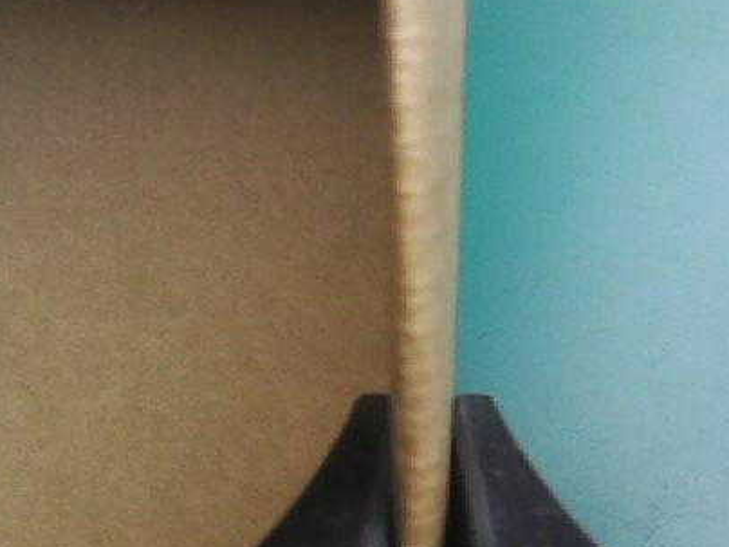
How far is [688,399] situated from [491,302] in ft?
0.353

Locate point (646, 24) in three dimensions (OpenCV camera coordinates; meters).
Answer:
(0.166, -0.146, 0.509)

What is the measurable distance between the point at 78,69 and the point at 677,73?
15.70 inches

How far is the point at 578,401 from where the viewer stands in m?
0.426

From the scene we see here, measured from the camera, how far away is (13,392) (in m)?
0.179

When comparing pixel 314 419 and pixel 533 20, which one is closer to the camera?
pixel 314 419

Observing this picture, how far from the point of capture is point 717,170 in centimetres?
45.5

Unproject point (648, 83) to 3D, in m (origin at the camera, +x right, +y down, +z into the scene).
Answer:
(0.160, -0.107, 0.490)

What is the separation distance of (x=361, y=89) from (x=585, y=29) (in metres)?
0.395

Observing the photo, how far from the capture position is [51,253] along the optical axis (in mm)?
174

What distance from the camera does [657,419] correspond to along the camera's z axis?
41.0 cm

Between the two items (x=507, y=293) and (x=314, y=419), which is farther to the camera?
(x=507, y=293)

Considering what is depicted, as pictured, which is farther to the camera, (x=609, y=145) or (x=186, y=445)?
(x=609, y=145)

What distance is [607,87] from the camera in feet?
1.633

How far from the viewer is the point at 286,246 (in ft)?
0.557

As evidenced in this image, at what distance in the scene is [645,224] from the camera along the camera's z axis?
1.490 ft

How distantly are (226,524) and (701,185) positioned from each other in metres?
0.352

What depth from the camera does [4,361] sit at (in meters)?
0.178

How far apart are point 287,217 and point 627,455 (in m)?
0.289

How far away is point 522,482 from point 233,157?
95 millimetres

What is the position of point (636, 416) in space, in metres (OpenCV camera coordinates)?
(0.126, 0.066, 0.414)
